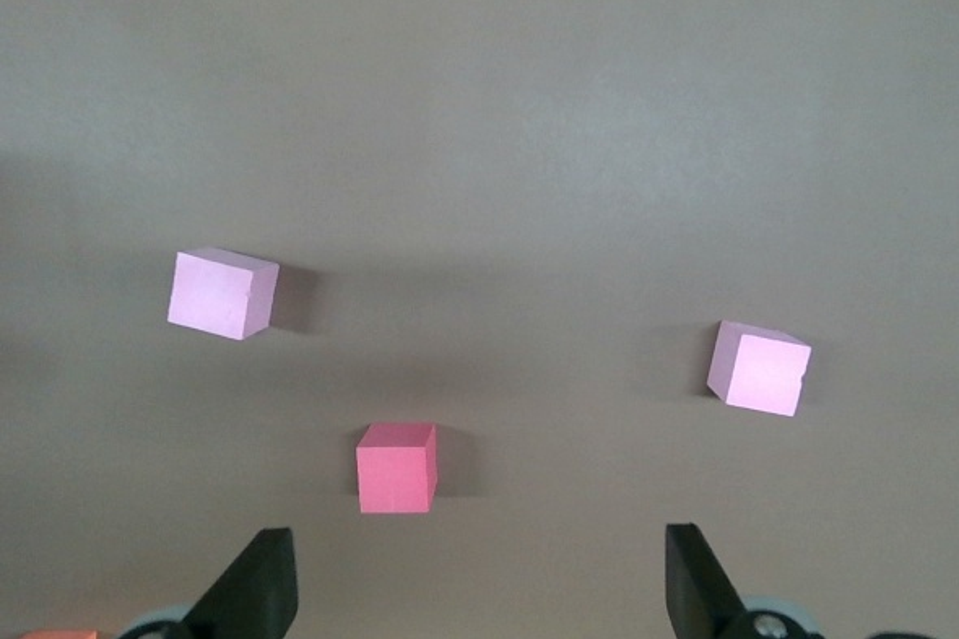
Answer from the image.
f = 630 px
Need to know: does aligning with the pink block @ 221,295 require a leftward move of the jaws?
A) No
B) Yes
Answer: B)
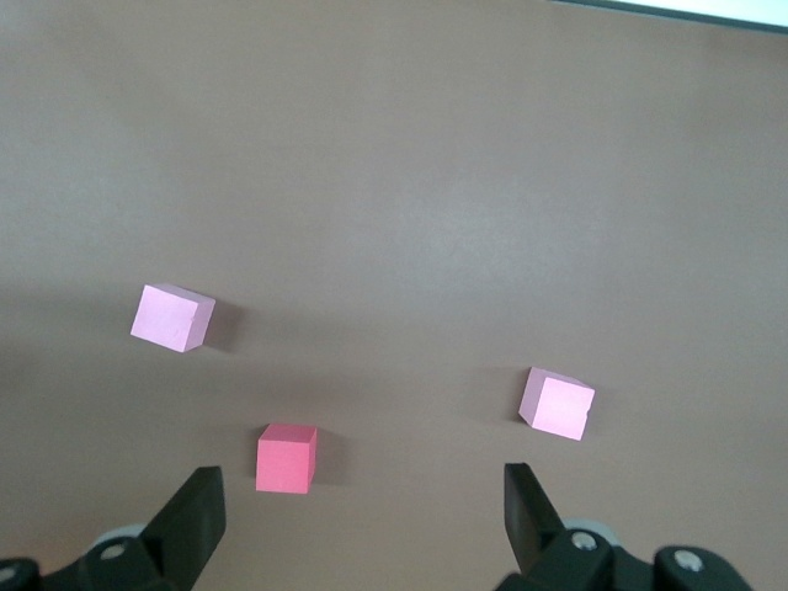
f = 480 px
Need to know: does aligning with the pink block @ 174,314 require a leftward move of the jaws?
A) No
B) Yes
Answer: B)
